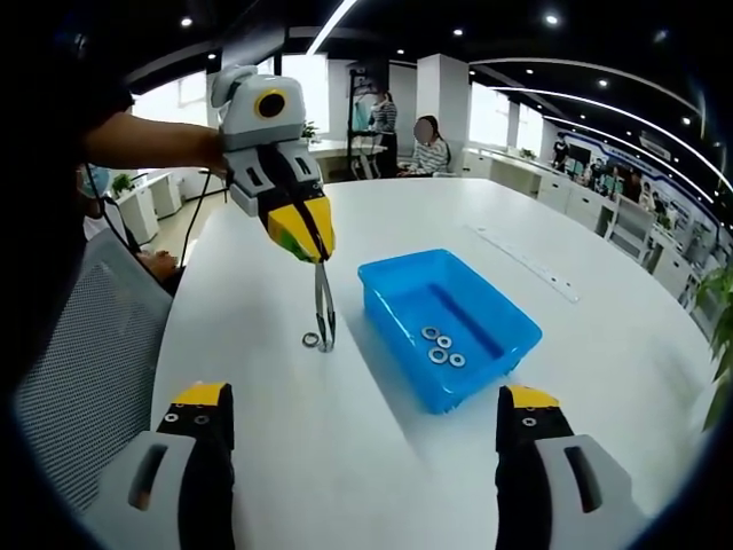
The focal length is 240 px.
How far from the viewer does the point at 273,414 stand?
171mm

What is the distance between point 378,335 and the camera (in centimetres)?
25.0

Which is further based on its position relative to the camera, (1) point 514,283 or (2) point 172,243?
(2) point 172,243

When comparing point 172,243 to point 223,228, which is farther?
point 172,243

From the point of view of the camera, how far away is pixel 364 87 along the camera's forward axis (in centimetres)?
149.1

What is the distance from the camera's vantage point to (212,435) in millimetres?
58

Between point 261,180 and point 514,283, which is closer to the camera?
point 261,180

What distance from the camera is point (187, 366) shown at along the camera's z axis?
19.7cm

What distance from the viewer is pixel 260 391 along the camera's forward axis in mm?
189

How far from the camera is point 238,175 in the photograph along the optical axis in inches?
6.27

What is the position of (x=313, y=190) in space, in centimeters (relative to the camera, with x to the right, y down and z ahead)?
(-4.3, -7.1, 17.9)

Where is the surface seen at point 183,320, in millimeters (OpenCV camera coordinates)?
(-245, 53, 251)

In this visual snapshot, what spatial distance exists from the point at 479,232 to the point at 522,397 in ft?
1.500

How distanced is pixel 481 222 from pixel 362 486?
22.10 inches

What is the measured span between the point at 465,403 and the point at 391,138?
96.32 inches

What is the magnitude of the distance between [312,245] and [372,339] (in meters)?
0.128

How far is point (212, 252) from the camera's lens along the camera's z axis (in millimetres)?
396

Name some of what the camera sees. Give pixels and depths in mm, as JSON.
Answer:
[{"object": "washer", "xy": [310, 339], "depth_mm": 242}, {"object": "container", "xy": [504, 315], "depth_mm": 218}, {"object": "tweezers", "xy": [320, 287], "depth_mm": 179}]
